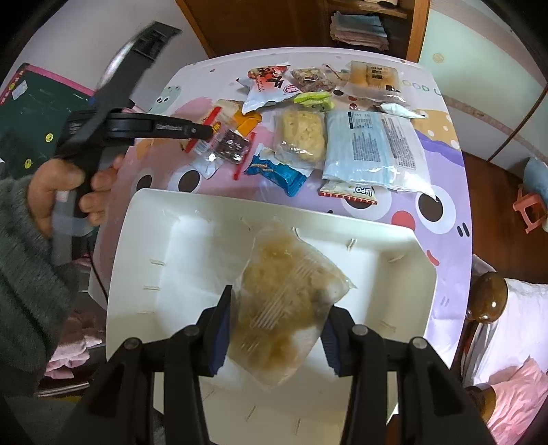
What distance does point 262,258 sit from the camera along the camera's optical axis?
0.124m

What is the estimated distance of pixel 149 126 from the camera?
120 millimetres

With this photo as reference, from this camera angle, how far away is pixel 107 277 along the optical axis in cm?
30.4

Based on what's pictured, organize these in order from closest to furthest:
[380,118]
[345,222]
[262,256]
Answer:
[262,256] < [345,222] < [380,118]

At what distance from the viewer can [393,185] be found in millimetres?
188

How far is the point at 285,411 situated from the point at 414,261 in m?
0.228

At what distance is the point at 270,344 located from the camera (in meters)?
0.108

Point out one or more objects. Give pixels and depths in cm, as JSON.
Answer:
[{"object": "white tray", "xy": [144, 240], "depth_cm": 23.1}]

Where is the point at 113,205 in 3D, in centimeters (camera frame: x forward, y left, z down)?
(33.9, 33.7, -6.3)

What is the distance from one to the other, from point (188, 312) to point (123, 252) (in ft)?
0.380

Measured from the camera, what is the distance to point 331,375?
196 millimetres

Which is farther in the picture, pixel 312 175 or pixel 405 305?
pixel 312 175

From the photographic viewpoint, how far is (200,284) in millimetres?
253

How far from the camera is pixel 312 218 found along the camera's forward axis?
170mm

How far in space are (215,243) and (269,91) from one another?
227mm

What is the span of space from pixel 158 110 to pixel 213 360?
1.740ft

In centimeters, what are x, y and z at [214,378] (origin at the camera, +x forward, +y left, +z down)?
(22.2, 7.9, 18.7)

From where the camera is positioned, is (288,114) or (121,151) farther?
(288,114)
